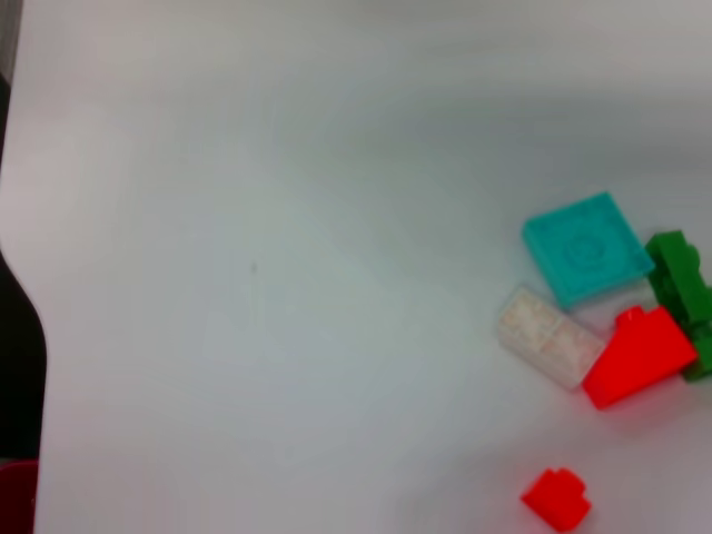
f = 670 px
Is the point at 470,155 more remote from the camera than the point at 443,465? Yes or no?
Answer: yes
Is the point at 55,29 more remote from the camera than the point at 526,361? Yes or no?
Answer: yes
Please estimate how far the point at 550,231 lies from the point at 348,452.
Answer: around 9.9 centimeters
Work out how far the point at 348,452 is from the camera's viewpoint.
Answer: around 21.0 centimeters
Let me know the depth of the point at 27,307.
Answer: around 23.3 centimeters
